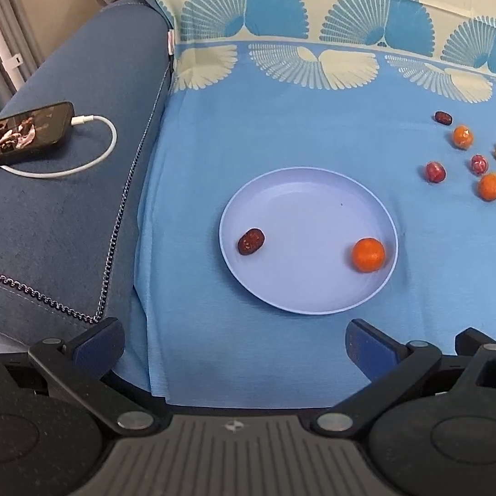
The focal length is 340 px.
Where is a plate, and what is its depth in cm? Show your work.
Location: (311, 215)
Edge pixels: (219, 241), (397, 241)
Size in pixels = 397 - 219 = 178 px
Physical size ≈ 20.1 cm
Distance = focal length * physical size / size in pixels = 340 * 20.1 / 178 = 38.4 cm
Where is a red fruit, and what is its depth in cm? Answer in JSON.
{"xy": [433, 170], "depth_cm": 41.8}
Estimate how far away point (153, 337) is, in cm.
31.5
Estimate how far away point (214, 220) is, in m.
0.410
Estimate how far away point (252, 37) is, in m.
0.625
